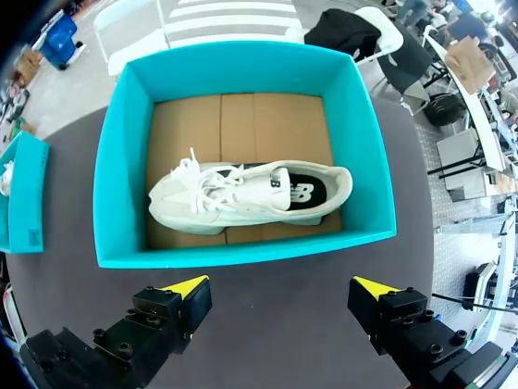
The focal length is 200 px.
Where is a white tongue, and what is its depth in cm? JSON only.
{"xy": [269, 189], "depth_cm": 22.6}
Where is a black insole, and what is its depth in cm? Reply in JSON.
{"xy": [308, 190], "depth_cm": 27.4}
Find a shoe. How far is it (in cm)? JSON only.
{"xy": [203, 198], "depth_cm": 22.2}
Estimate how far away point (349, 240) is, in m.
0.204
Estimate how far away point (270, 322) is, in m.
0.313
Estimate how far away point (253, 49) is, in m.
0.220
